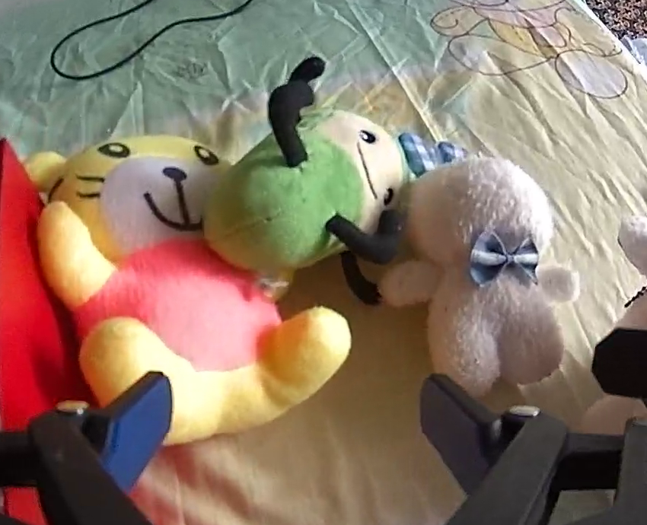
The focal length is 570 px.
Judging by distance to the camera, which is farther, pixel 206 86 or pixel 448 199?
pixel 206 86

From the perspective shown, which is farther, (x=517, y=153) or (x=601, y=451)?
(x=517, y=153)

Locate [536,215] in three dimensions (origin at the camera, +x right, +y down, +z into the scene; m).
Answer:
(0.106, -0.023, 0.269)

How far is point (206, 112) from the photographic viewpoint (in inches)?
15.81

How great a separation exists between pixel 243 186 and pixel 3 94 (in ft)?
1.112

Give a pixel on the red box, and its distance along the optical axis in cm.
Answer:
[10,226], 19.9 cm

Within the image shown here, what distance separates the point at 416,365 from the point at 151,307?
14.0 centimetres

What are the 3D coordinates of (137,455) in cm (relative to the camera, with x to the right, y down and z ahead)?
(-4.0, 4.3, 11.5)

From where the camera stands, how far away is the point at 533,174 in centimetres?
36.0

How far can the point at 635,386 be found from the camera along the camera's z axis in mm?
120

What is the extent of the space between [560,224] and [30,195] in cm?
30.2

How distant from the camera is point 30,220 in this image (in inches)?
8.95

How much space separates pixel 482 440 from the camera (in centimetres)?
10.3

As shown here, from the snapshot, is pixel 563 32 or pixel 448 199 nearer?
pixel 448 199

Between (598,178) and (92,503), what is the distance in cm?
37.4

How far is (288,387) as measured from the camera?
24.6 centimetres

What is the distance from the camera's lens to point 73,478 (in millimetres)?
74

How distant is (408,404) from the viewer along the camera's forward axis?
0.279 m
